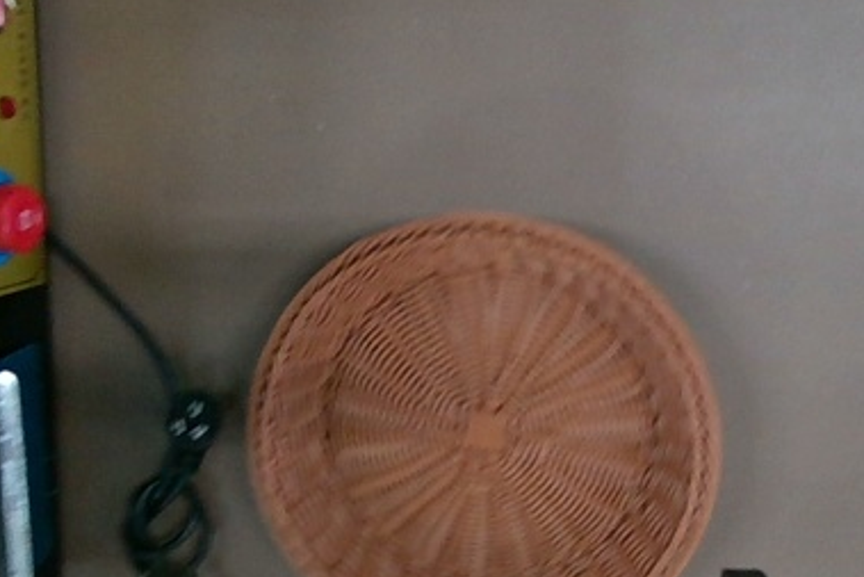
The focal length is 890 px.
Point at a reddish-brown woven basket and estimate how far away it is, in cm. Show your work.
Pixel: (484, 416)
Edge pixels: (249, 439), (719, 439)
Apparent size = 719 - 249 = 470 px
True size ≈ 28.9 cm
Distance = focal length · true size / apparent size = 890 · 28.9 / 470 = 54.7 cm
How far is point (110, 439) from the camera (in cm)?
62.0
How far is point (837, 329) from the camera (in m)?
0.573
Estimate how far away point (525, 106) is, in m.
0.559
